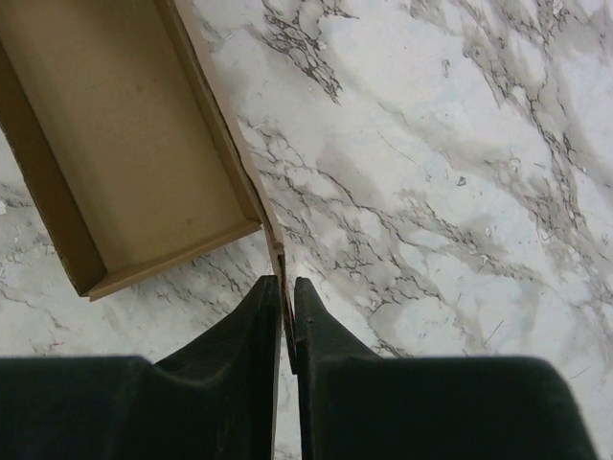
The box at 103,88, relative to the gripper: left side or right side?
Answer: Left, no doubt.
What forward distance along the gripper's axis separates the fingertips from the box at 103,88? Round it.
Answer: That'd be 13 cm.
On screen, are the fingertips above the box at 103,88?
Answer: No.
